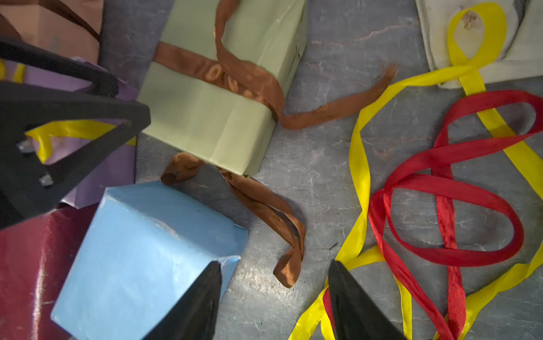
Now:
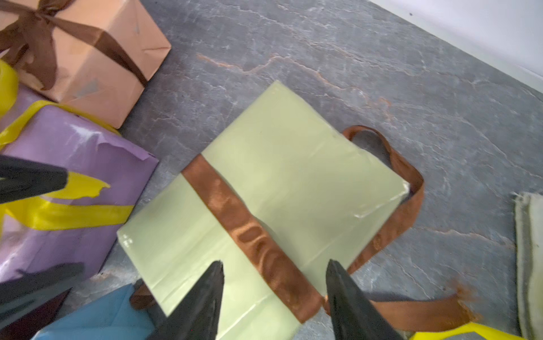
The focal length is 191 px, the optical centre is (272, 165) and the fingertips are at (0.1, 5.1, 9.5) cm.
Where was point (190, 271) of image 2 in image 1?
[191, 115]
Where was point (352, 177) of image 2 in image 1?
out of view
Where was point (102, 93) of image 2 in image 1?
[67, 48]
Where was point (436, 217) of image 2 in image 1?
[359, 28]
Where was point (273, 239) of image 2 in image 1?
[227, 64]
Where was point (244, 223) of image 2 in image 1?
[209, 68]
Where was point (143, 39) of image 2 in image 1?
out of view
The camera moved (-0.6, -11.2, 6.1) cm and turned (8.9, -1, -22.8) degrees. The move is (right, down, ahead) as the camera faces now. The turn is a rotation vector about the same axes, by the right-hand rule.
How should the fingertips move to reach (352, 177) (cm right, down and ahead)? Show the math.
In image 1: out of view, so can't triangulate
Depth by eye ≈ 13.3 cm
Right of the camera = (x - centre x) * depth / focal length = (352 - 272) * 13.3 / 191 = 5.6 cm
Down from the camera = (y - centre y) * depth / focal length = (177 - 165) * 13.3 / 191 = 0.8 cm
From the fingertips = (right, down, depth) - fingertips = (5.6, 0.8, 13.3) - (0.1, 5.1, 9.5) = (5.5, -4.3, 3.8) cm
Would the fingertips close on that exact spot? no
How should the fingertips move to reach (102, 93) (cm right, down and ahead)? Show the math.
In image 1: (67, 48)
Lens distortion: small
Corrected for the turn = (67, 48) rotated by (-8.9, 1, 22.8) degrees = (142, 27)
Disparity in y = 27 - 93 = -66 px
Pixels from centre = 27 - 165 = -138 px
Depth = (focal length * move down - pixels from centre * move ahead) / disparity = (191 * (-11.2) - (-138) * 6.1) / (-66) = (-2139.2 - (-841.8)) / (-66) = -1297.4 / (-66) = 19.7 cm
Right of the camera ≈ -17.7 cm
Down from the camera ≈ -6.9 cm
From the fingertips = (right, down, depth) - fingertips = (-17.7, -6.9, 19.7) - (0.1, 5.1, 9.5) = (-17.8, -12.0, 10.2) cm
Would the fingertips close on that exact spot? no
